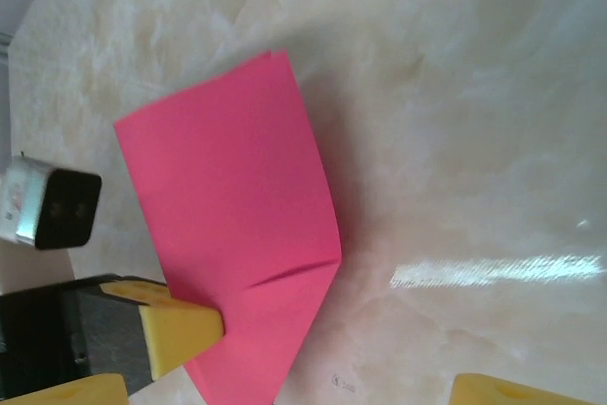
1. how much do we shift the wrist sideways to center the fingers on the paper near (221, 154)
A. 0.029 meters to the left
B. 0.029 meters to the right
A. 0.029 meters to the left
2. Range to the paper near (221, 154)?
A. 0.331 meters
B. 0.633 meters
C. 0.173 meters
C. 0.173 meters
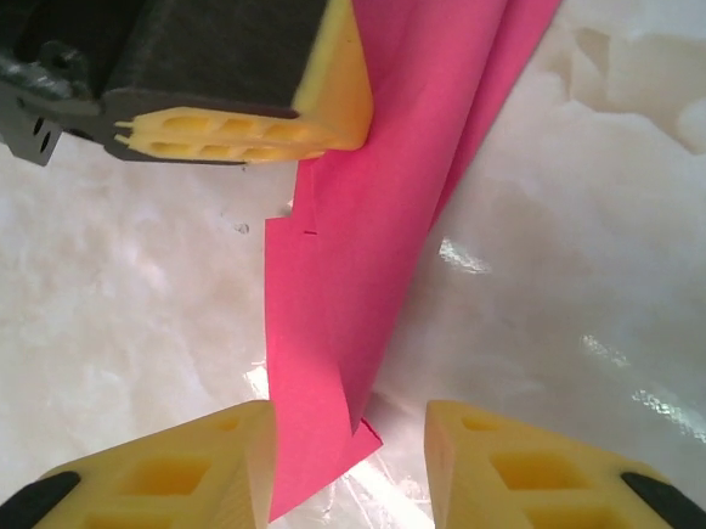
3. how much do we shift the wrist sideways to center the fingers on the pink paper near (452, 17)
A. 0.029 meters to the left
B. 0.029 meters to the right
B. 0.029 meters to the right
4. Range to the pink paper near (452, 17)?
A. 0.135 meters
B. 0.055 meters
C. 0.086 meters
A. 0.135 meters
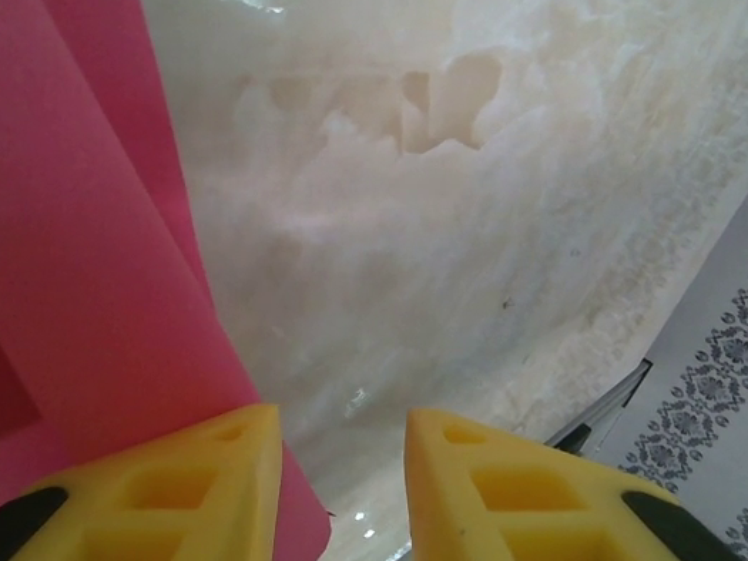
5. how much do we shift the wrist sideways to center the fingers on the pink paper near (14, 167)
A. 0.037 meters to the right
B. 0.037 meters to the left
B. 0.037 meters to the left
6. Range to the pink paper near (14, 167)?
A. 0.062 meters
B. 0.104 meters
A. 0.062 meters
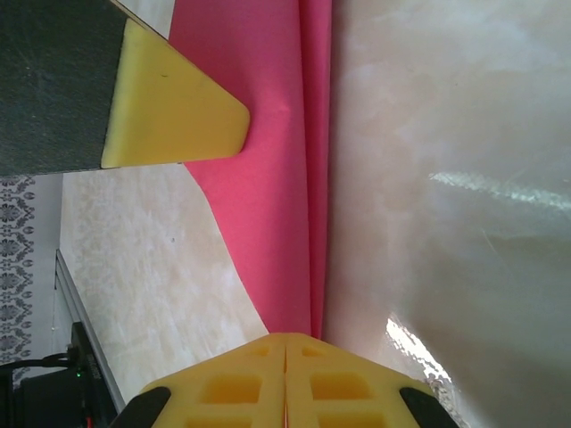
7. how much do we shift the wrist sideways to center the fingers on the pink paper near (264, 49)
0.007 meters to the left.
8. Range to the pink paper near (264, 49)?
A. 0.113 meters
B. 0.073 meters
A. 0.113 meters
